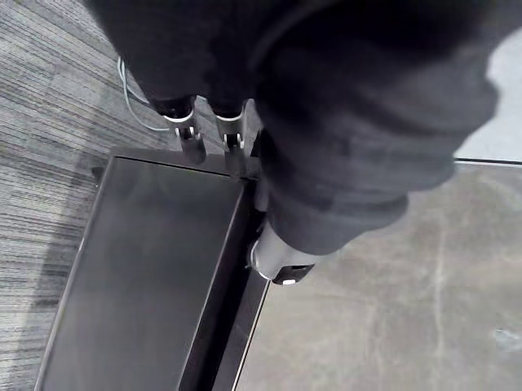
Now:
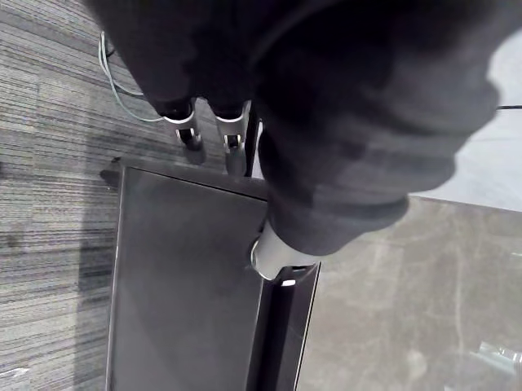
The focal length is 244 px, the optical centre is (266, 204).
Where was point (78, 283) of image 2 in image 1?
[38, 280]
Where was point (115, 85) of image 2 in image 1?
[128, 90]
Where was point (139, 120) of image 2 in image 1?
[144, 126]
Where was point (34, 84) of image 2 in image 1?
[49, 72]
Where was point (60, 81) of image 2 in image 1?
[75, 76]
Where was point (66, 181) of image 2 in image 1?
[55, 170]
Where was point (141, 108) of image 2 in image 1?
[149, 117]
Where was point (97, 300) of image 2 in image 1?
[54, 303]
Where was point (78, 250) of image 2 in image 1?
[48, 244]
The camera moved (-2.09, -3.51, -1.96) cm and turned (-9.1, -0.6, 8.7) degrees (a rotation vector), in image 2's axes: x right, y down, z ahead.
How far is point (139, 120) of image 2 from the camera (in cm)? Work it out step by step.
Match in image 1: (144, 126)
Lens distortion: small
Corrected for the turn = (144, 126) rotated by (9.1, 0.6, -8.7) degrees = (126, 102)
Parallax in y = 102 − 120 = -18 px
Pixels from centre = 102 − 204 = -102 px
Depth = (focal length × move down − pixels from centre × move ahead) ÷ parallax = (244 × (-3.51) − (-102) × (-1.96)) ÷ (-18) = (-856.44 − 199.92) ÷ (-18) = -1056.36 ÷ (-18) = 58.7 cm
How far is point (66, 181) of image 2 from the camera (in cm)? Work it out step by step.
Match in image 1: (55, 170)
Lens distortion: small
Corrected for the turn = (55, 170) rotated by (9.1, 0.6, -8.7) degrees = (49, 163)
Parallax in y = 163 − 181 = -18 px
Pixels from centre = 163 − 204 = -41 px
Depth = (focal length × move down − pixels from centre × move ahead) ÷ parallax = (244 × (-3.51) − (-41) × (-1.96)) ÷ (-18) = (-856.44 − 80.36) ÷ (-18) = -936.8 ÷ (-18) = 52.0 cm
